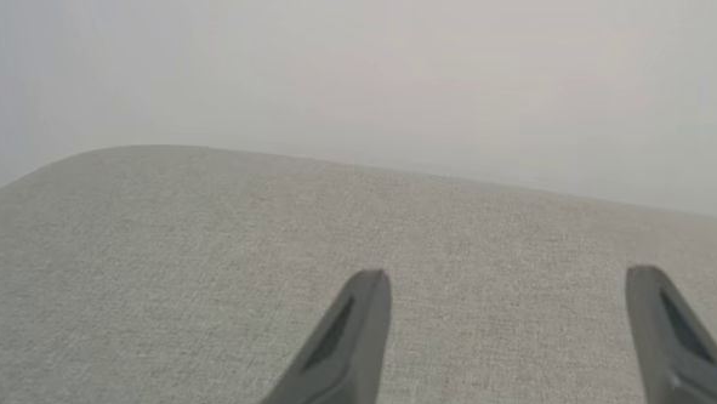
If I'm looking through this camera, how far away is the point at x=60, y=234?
Somewhere near 41.9 cm.
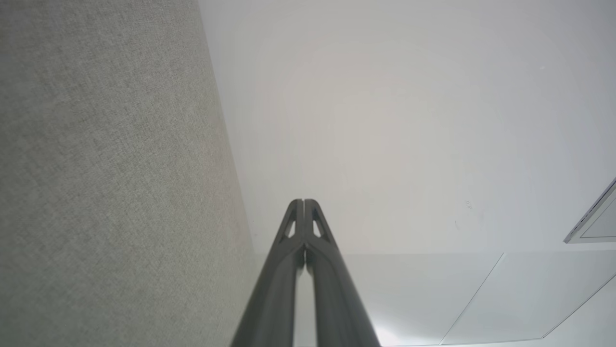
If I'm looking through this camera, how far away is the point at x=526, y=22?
Somewhere near 39.3 cm.
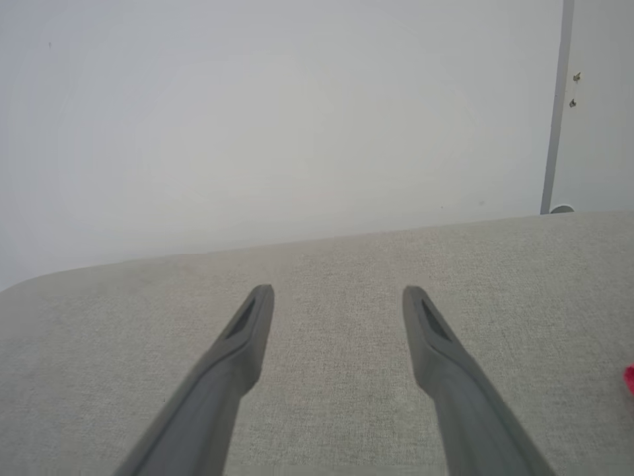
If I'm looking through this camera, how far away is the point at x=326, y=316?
Somewhere near 29.3 cm.
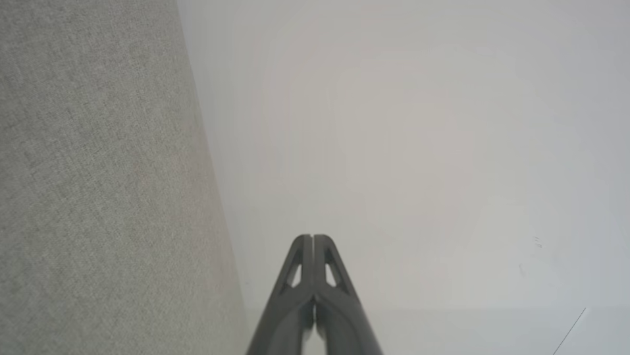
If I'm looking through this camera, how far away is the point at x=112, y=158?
Somewhere near 20.5 cm.
